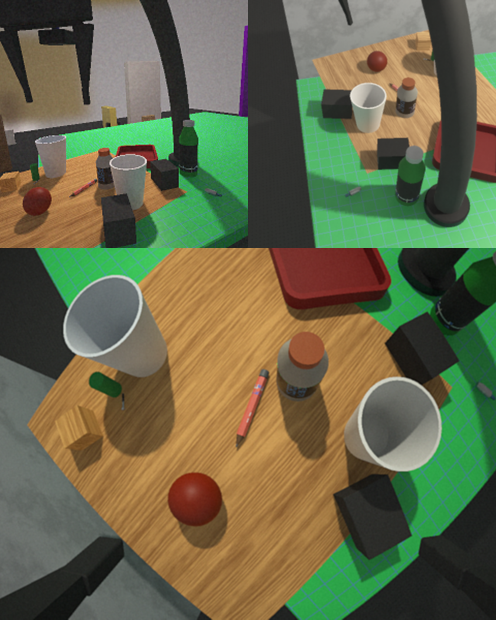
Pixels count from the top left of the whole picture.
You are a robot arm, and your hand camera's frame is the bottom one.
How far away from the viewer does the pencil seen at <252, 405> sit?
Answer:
Estimated at 33.5 cm.
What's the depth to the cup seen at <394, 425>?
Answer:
The cup seen at <394, 425> sits about 30.8 cm away.
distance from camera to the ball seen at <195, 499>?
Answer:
Somewhere near 28.2 cm.
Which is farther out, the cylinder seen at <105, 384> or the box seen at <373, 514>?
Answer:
Farther: the cylinder
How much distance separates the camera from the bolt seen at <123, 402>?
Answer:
35.3 cm, roughly.
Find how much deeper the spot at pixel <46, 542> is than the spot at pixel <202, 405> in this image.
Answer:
Close to 12.4 cm.
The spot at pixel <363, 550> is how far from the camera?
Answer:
The spot at pixel <363, 550> sits about 27.7 cm away.
